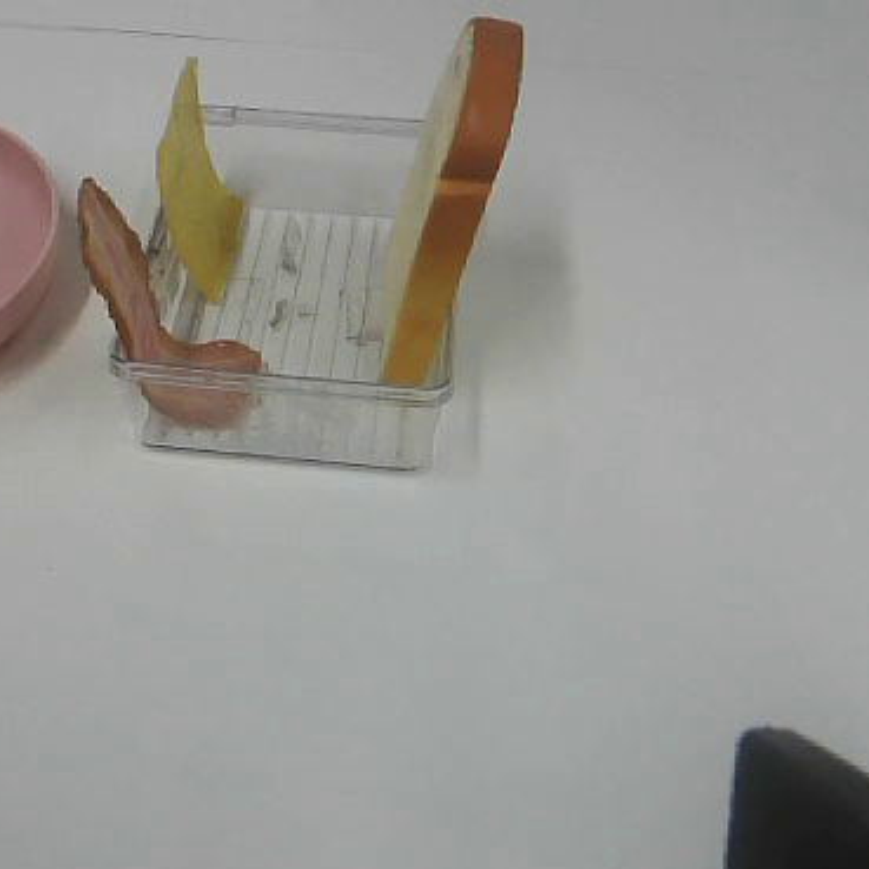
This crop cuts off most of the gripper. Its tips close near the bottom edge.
1. Is the bacon less than 0.9m from where the fingers end?
1) Yes
2) No
1
